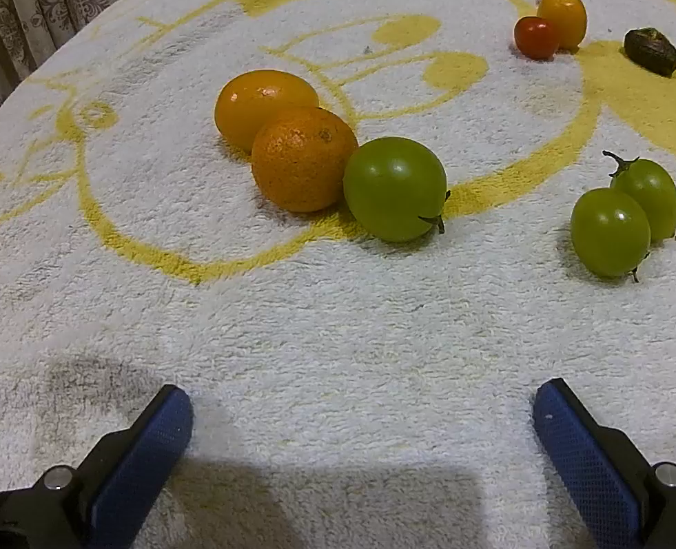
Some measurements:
point (x=157, y=35) range from camera: 272 millimetres.
point (x=327, y=127) range from camera: 139 millimetres.
point (x=492, y=520) range from camera: 89 millimetres.
point (x=205, y=209) range from camera: 158 millimetres.
